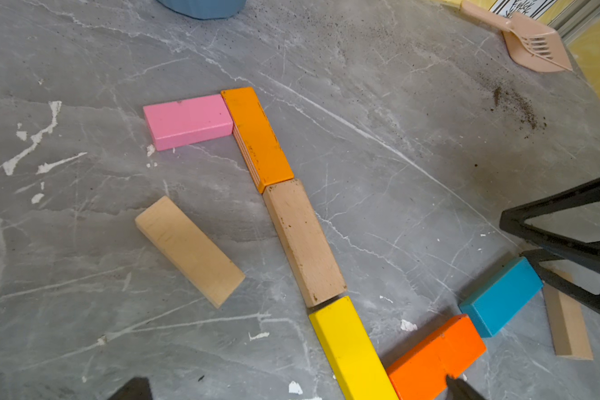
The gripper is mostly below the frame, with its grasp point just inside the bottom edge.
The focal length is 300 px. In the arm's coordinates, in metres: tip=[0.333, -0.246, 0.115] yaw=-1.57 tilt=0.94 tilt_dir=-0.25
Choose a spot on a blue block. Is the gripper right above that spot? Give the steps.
Blue block: pixel (501, 297)
Spot straight below the gripper: (238, 384)
Error right in the picture ~ 0.216 m
Error up in the picture ~ 0.060 m
Picture right, in the arm's axes = (cos(yaw), sin(yaw)) = (cos(-1.57), sin(-1.57)) = (0.001, -1.000)
Picture up, in the arm's axes = (-sin(yaw), cos(yaw)) = (1.000, 0.001)
Move = error right * picture right + error up * picture up = 0.216 * (0.001, -1.000) + 0.060 * (1.000, 0.001) = (0.060, -0.216) m
New position = tip + move = (0.333, -0.246) + (0.060, -0.216) = (0.393, -0.462) m
Distance to move = sqrt(0.060**2 + (-0.216)**2) = 0.224 m
Lined up (within 0.02 m)? 0.224 >= 0.02, so no
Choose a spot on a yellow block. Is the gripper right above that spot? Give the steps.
Yellow block: pixel (351, 353)
Spot straight below the gripper: (238, 384)
Error right in the picture ~ 0.071 m
Error up in the picture ~ 0.017 m
Picture right, in the arm's axes = (cos(yaw), sin(yaw)) = (cos(-1.57), sin(-1.57)) = (0.001, -1.000)
Picture up, in the arm's axes = (-sin(yaw), cos(yaw)) = (1.000, 0.001)
Move = error right * picture right + error up * picture up = 0.071 * (0.001, -1.000) + 0.017 * (1.000, 0.001) = (0.017, -0.071) m
New position = tip + move = (0.333, -0.246) + (0.017, -0.071) = (0.350, -0.317) m
Distance to move = sqrt(0.017**2 + (-0.071)**2) = 0.073 m
Lined up (within 0.02 m)? 0.073 >= 0.02, so no
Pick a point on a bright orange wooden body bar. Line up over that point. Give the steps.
Bright orange wooden body bar: pixel (450, 350)
Spot straight below the gripper: (238, 384)
Error right in the picture ~ 0.152 m
Error up in the picture ~ 0.020 m
Picture right, in the arm's axes = (cos(yaw), sin(yaw)) = (cos(-1.57), sin(-1.57)) = (0.001, -1.000)
Picture up, in the arm's axes = (-sin(yaw), cos(yaw)) = (1.000, 0.001)
Move = error right * picture right + error up * picture up = 0.152 * (0.001, -1.000) + 0.020 * (1.000, 0.001) = (0.020, -0.152) m
New position = tip + move = (0.333, -0.246) + (0.020, -0.152) = (0.353, -0.398) m
Distance to move = sqrt(0.020**2 + (-0.152)**2) = 0.153 m
Already lined up (within 0.02 m)? 0.153 >= 0.02, so no
